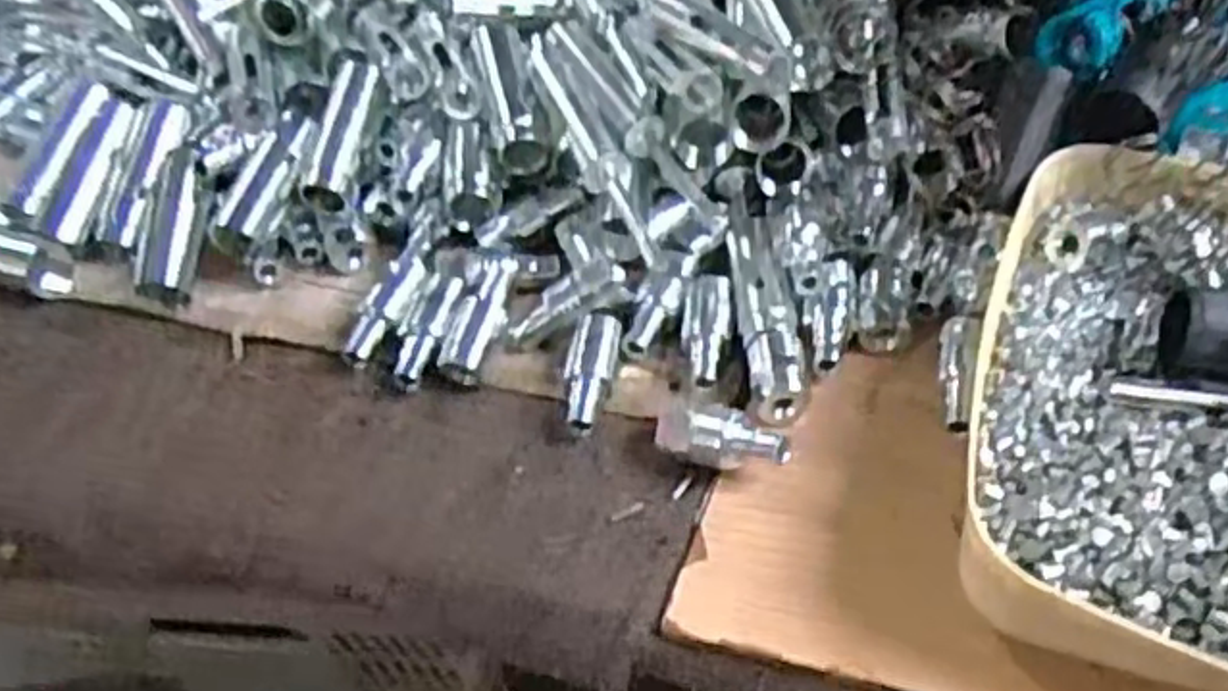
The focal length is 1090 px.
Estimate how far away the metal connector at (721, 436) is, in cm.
41.0
